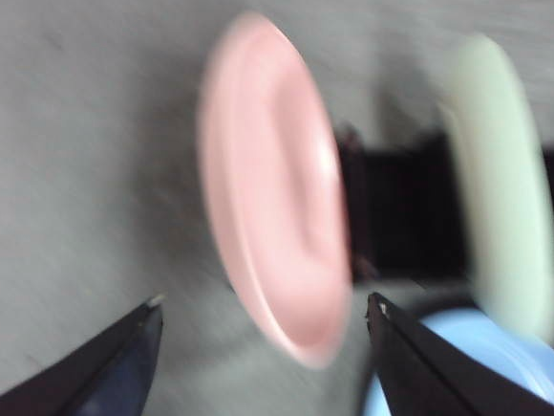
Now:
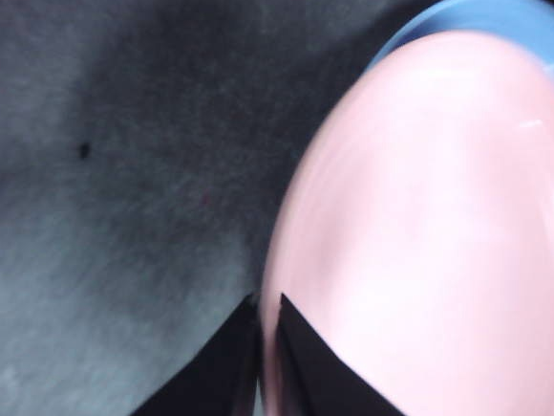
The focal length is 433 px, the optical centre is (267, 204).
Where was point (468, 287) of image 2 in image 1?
out of view
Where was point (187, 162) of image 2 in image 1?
out of view
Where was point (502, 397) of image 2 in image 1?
out of view
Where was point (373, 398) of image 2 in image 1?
on the gripper
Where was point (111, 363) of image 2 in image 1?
out of view
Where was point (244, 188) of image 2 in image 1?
out of view
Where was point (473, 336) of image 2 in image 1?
out of view
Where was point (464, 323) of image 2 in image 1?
out of view
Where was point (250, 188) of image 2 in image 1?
out of view
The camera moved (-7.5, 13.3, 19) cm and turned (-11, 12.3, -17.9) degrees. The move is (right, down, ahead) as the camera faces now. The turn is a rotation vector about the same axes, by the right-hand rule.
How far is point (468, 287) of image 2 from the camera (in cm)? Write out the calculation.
Match in image 1: out of view, so can't triangulate
Estimated depth ≈ 18.4 cm
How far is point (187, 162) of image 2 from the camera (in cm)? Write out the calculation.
Match in image 1: out of view, so can't triangulate
Estimated depth ≈ 15.5 cm
